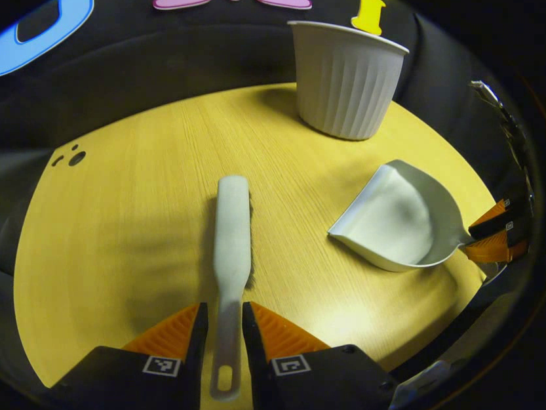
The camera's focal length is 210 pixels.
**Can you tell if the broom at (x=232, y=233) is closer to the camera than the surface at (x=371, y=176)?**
yes

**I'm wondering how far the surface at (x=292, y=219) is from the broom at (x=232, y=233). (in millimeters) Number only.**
98

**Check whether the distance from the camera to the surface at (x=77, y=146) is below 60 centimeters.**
yes

